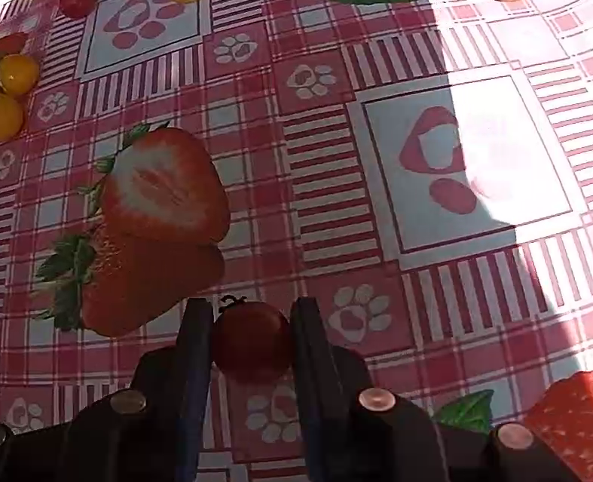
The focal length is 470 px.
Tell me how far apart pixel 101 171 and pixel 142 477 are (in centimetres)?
14.6

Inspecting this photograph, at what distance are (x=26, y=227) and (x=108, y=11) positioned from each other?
134 millimetres

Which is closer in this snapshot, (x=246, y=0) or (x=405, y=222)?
(x=405, y=222)

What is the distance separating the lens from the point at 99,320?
0.509ft

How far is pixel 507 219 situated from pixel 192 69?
0.470 ft

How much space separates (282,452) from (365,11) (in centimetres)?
17.8

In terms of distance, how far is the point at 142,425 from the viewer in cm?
6.9

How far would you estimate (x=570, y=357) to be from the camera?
0.123m

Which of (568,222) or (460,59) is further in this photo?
(460,59)

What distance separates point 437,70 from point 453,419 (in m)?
0.128

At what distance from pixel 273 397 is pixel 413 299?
52 mm

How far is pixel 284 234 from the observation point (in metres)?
0.157

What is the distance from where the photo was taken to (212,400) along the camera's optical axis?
139mm

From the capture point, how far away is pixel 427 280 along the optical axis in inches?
5.61

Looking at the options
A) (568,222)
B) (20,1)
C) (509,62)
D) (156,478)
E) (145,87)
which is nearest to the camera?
(156,478)

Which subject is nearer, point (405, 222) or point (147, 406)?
point (147, 406)

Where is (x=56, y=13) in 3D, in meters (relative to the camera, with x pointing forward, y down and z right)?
(0.235, -0.141, -0.148)

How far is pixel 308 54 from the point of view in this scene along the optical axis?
0.183 meters

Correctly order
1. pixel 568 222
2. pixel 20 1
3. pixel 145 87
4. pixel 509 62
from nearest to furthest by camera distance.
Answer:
pixel 568 222
pixel 509 62
pixel 145 87
pixel 20 1

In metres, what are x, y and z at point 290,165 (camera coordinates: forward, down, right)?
(0.166, -0.027, -0.002)

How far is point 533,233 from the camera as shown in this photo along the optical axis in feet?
0.461

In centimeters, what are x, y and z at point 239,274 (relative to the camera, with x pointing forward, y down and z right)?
(15.4, 1.1, -1.9)

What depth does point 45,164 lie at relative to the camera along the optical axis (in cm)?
18.7
